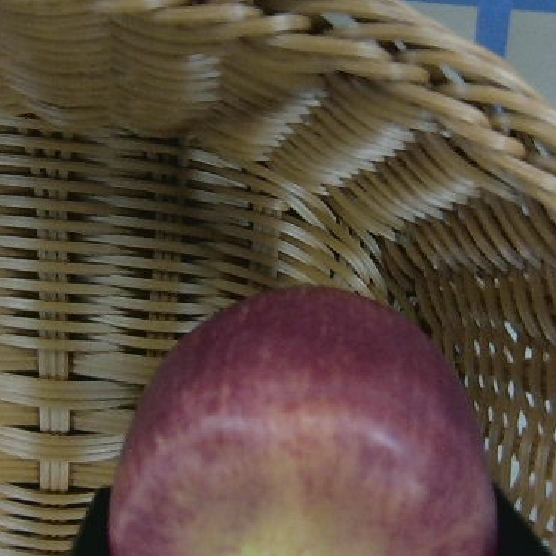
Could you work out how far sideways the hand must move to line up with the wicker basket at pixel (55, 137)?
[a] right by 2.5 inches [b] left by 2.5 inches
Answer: b
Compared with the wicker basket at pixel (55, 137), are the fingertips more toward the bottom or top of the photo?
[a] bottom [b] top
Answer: a
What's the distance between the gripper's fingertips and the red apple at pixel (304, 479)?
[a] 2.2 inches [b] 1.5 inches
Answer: a
